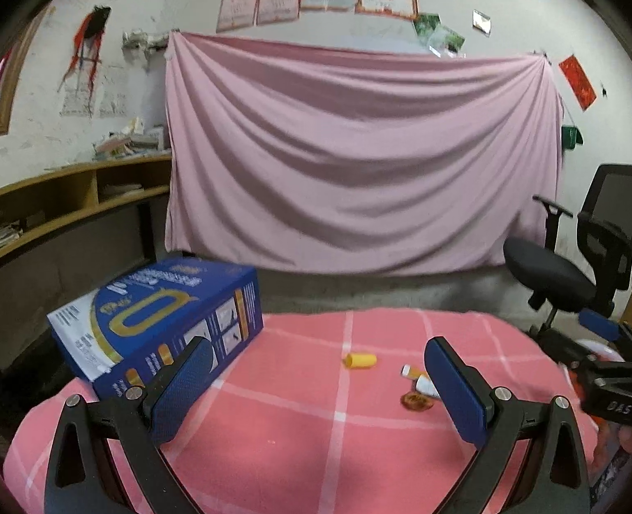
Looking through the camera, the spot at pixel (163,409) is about 6 centimeters away.
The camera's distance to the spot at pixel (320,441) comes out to 14 centimeters.
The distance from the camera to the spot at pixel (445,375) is 8 centimeters.
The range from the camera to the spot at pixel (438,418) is 16 centimeters.
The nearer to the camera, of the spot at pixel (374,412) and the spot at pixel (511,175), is the spot at pixel (374,412).
